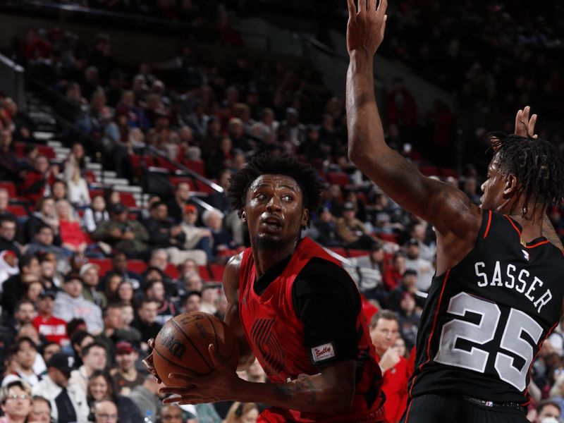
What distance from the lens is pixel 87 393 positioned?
14203mm

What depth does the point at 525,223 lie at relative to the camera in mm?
6473

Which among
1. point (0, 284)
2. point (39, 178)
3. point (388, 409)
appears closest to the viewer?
point (388, 409)

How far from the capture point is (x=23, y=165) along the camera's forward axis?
2195cm

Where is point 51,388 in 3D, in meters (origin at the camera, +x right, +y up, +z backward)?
(-1.85, -1.41, -14.08)

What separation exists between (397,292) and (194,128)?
7.91 meters

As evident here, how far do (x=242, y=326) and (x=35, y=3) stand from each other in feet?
80.0

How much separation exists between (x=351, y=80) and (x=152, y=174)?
18.7 metres

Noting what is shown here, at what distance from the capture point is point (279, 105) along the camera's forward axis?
33594 mm

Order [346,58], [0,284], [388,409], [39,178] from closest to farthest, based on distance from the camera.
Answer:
[388,409]
[0,284]
[39,178]
[346,58]

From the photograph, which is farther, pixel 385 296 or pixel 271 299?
pixel 385 296

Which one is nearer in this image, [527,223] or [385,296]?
[527,223]

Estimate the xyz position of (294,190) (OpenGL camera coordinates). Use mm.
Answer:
(53, 89, -7496)

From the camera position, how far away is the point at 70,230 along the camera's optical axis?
783 inches

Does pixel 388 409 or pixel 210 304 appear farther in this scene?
pixel 210 304

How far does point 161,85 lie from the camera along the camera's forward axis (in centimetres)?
2945

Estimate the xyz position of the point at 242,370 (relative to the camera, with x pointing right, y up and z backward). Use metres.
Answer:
(-0.19, -0.74, -8.22)

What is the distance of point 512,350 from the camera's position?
6156 mm

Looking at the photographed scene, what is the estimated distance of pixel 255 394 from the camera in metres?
6.29

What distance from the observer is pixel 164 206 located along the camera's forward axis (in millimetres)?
21922

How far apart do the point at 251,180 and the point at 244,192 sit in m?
0.13

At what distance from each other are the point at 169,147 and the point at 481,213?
20412 millimetres

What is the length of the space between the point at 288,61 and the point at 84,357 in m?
24.3
